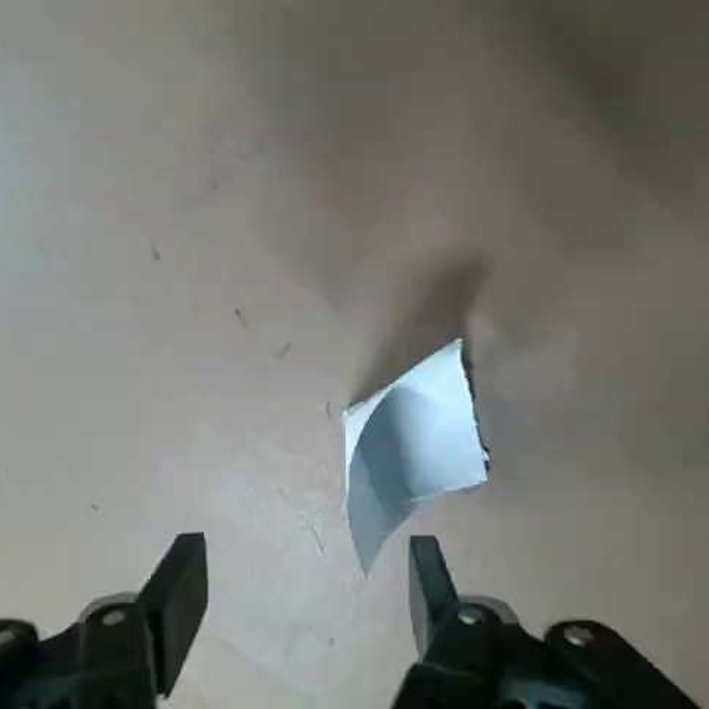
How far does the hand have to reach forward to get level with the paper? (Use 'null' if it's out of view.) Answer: Approx. 5.5 cm.
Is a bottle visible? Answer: No.
